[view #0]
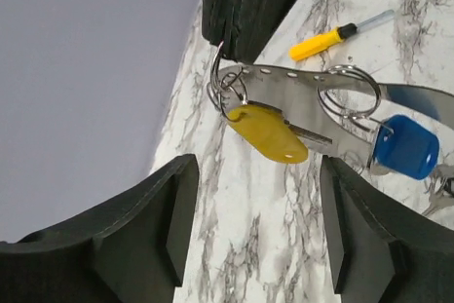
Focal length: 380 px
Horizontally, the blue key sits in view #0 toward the right.
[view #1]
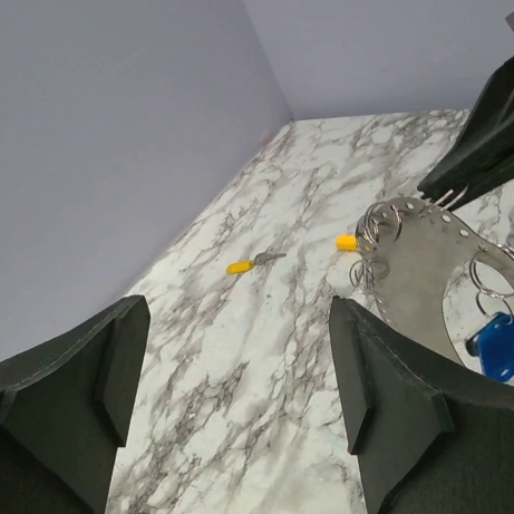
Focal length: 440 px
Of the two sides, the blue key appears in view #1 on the right.
